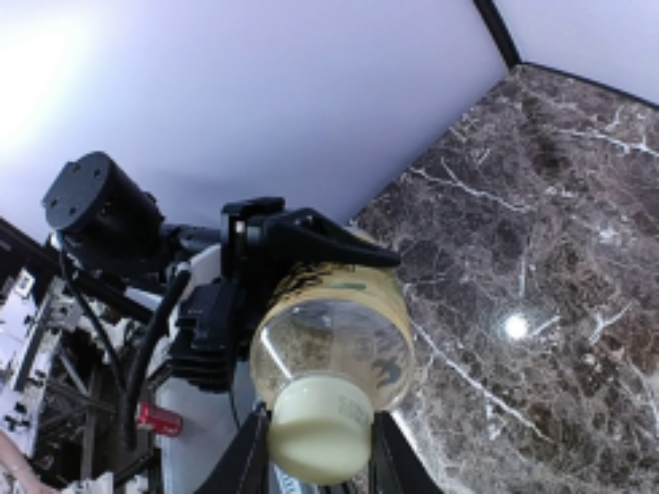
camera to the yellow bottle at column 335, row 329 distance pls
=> about 12.4 centimetres
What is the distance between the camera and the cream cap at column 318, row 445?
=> about 8.1 centimetres
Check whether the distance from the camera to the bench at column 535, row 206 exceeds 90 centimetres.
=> no
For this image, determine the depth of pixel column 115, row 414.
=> about 275.4 centimetres
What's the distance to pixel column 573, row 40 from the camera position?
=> about 44.1 centimetres
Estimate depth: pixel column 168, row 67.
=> about 49.7 centimetres
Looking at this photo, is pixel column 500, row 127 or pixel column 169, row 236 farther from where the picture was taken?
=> pixel column 500, row 127
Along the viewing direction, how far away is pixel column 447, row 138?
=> about 63.7 centimetres
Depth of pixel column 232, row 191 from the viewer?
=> about 65.2 centimetres
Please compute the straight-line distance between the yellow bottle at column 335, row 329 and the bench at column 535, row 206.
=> about 44.5 centimetres
